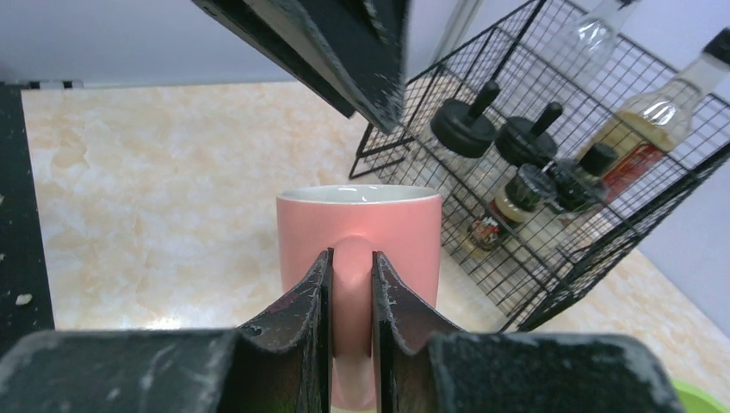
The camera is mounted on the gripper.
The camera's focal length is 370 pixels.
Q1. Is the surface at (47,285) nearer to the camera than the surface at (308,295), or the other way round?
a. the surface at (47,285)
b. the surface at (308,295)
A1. b

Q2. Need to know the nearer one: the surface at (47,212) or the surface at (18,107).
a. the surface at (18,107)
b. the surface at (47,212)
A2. b

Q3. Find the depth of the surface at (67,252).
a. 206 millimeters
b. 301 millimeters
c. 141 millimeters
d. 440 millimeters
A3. b

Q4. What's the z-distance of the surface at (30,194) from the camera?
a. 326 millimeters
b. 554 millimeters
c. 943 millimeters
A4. a

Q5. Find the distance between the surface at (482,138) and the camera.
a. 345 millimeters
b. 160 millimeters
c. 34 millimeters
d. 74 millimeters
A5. a

